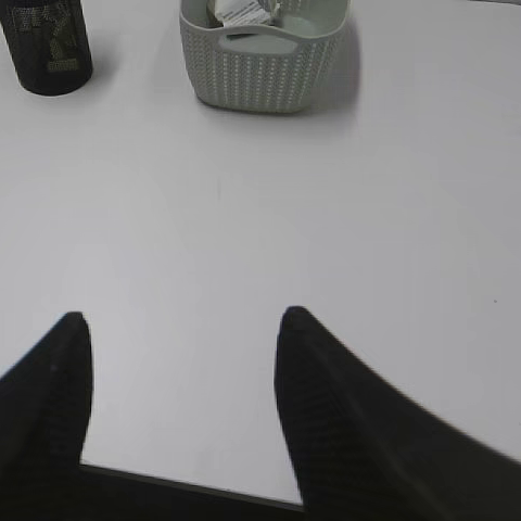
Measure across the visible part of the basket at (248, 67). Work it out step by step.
Actual span ≈ 13.3 cm
Edges: (185, 56), (334, 56)
Span in the image = 334 - 185 = 149 px
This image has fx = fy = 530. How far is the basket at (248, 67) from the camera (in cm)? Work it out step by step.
Depth = focal length × actual span / span in the image = 530 × 13.3 / 149 = 47.3 cm
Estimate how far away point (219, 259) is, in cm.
41.3
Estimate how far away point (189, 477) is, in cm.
31.9
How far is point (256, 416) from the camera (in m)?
0.340
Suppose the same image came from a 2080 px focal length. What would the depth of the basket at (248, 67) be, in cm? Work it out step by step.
Depth = focal length × actual span / span in the image = 2080 × 13.3 / 149 = 185.7 cm
